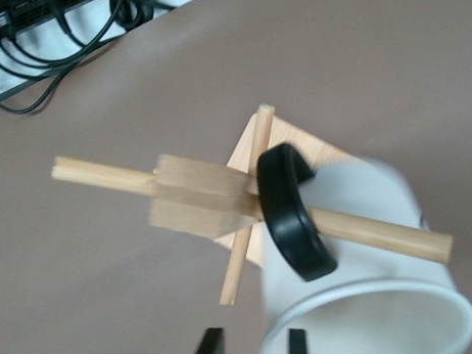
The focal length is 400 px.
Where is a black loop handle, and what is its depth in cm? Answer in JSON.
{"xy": [283, 169], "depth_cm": 15.1}
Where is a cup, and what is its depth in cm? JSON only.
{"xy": [388, 318], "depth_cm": 21.0}
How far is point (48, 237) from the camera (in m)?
0.50
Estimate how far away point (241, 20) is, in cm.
46.8
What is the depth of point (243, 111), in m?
0.47
